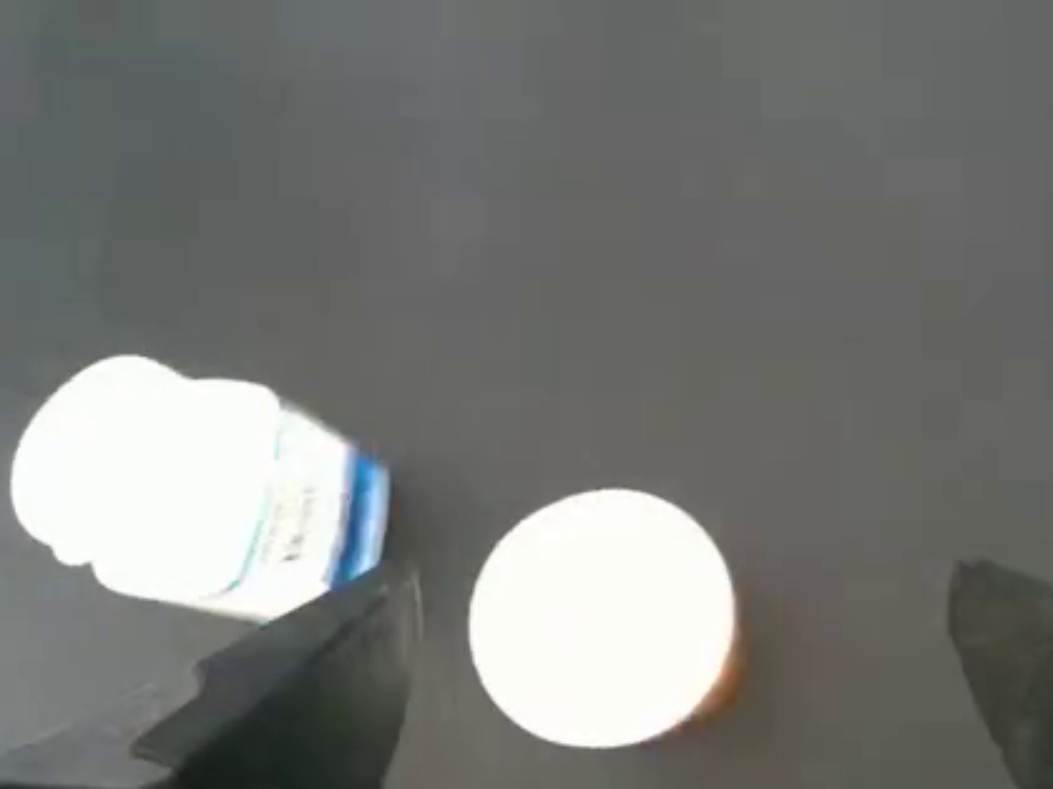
Q: How wide is the white cap seen at [604, 596], for grasping purposes? Round it.
A: 5cm
Q: In this picture, how far from the camera is the white cap seen at [604, 596]? Round it.
A: 15cm
